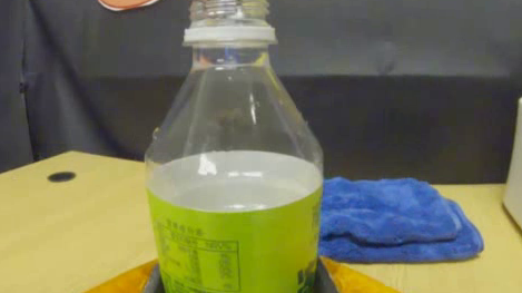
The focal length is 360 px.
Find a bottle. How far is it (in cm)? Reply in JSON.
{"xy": [235, 153], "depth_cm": 10.4}
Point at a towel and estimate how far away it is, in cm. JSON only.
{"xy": [393, 223], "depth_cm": 32.0}
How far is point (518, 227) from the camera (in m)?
0.303
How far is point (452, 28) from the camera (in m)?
0.418
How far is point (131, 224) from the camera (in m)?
0.423
